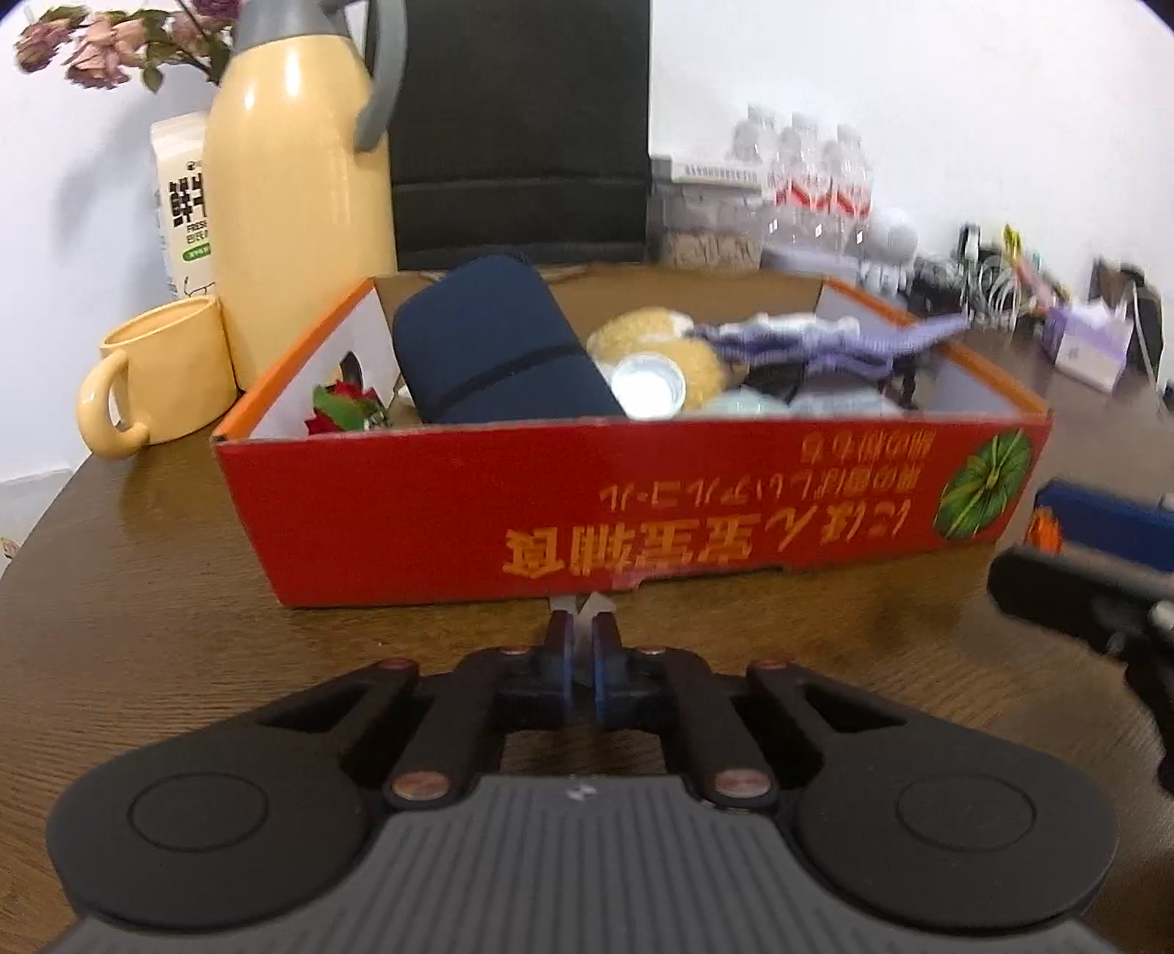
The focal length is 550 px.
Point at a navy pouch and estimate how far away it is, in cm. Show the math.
Pixel: (498, 343)
Edges: (419, 415), (568, 324)
Size in pixels = sqrt((568 - 419)^2 + (415 - 324)^2) = 175 px
True size: about 6.9 cm
Distance = focal length * true size / size in pixels = 550 * 6.9 / 175 = 21.7 cm
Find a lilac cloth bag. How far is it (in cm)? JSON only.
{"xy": [830, 341], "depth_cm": 19.8}
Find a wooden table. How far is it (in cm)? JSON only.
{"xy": [146, 587], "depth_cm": 18.5}
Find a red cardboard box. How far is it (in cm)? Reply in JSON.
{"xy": [623, 514], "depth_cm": 16.9}
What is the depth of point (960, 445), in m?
0.173
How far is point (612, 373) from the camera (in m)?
0.223
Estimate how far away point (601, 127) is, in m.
0.406
